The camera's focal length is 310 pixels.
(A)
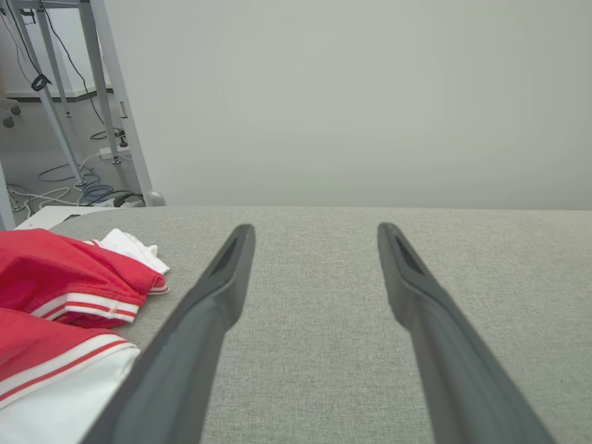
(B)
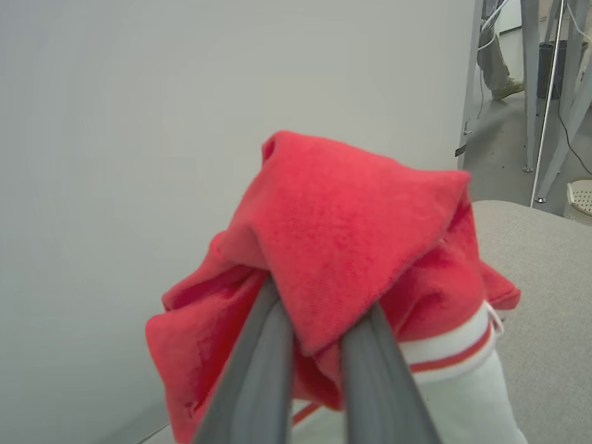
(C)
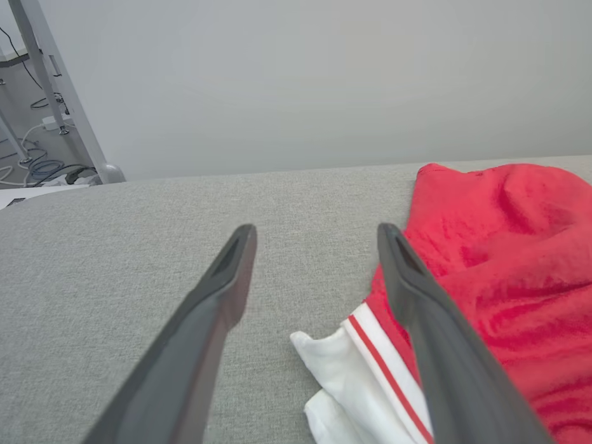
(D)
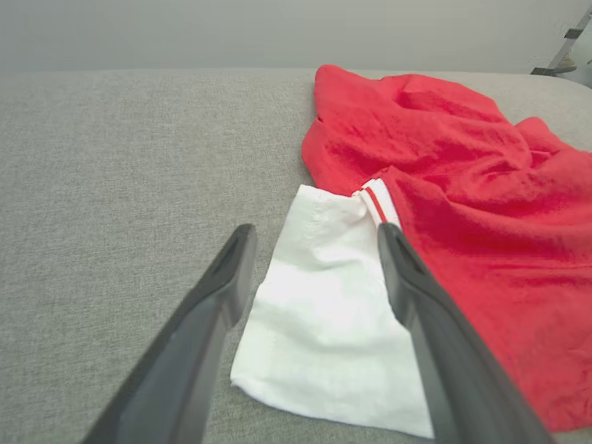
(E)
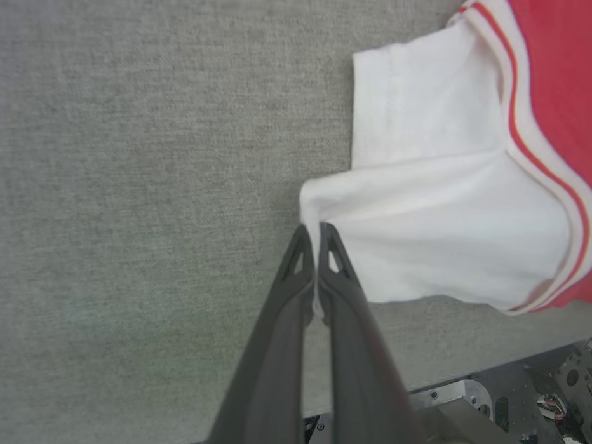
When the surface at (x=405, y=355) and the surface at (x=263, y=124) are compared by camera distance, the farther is the surface at (x=405, y=355).
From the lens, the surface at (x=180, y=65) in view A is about 0.584m away.
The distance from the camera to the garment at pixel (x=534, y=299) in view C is 0.205m.
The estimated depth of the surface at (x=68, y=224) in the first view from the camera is 0.462m.
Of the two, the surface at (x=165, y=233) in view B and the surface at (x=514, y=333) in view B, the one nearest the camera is the surface at (x=514, y=333) in view B.
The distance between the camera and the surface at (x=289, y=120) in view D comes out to 0.283m.
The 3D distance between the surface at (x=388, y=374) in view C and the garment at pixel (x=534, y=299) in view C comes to 0.127m.
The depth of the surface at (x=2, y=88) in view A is 2.354m.
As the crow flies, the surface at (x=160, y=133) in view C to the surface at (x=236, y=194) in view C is 0.346m.
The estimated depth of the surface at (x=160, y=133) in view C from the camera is 0.597m.
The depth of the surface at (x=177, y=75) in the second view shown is 0.383m.
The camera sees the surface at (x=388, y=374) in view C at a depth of 0.159m.
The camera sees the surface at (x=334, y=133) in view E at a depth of 0.116m.
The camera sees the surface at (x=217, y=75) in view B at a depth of 0.405m.
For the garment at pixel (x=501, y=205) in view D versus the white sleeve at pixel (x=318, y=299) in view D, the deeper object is the garment.
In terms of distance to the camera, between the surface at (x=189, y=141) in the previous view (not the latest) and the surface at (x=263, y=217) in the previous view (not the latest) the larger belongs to the surface at (x=189, y=141) in the previous view (not the latest).
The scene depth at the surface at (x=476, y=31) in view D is 0.589m.
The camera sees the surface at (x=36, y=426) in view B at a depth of 0.527m.
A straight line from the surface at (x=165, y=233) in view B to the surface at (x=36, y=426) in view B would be 0.422m long.
